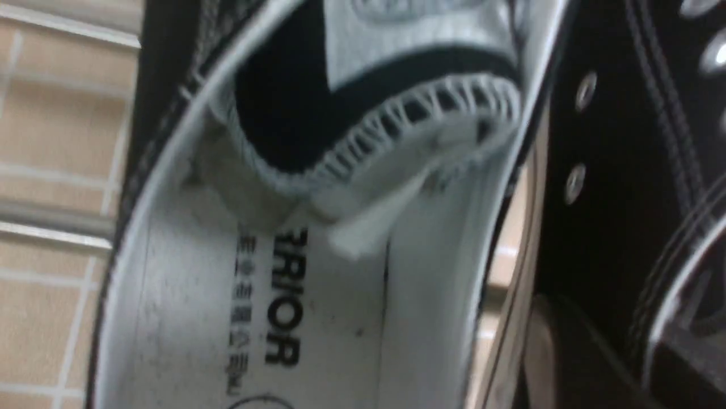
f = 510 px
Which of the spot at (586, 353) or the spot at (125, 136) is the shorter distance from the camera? Looks like the spot at (586, 353).
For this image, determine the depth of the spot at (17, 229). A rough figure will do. Approximately 8 inches.
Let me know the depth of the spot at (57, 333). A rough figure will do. Roughly 8 inches.
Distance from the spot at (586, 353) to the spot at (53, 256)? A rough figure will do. I get 8 inches.
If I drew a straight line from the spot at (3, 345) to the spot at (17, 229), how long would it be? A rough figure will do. 2 inches
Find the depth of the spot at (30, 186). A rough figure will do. Roughly 8 inches.
